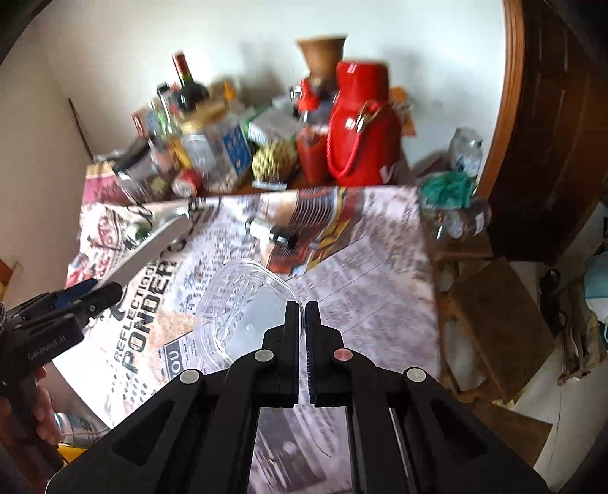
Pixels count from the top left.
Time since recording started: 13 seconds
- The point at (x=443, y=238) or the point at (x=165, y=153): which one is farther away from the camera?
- the point at (x=443, y=238)
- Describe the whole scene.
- A table covered with printed newspaper stands against a pale wall, with bottles, jars, a red flask and a brown vase crowded along its back edge. A clear plastic dish and a few small items lie on the newspaper, and wooden stools stand to the right. Black gripper fingers reach in from the bottom, and another black tool with a hand near it is at the left.
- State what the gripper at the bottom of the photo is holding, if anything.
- The gripper at the bottom isn't visibly holding anything.
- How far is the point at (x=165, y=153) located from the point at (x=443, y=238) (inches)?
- 28.4 inches
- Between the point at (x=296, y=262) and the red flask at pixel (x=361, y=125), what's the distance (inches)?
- 7.3 inches
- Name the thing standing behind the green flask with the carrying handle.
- The flask is red; a brown vase.
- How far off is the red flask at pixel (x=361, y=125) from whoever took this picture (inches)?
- 9.1 inches
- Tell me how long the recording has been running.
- The recording has been running for 13 seconds.
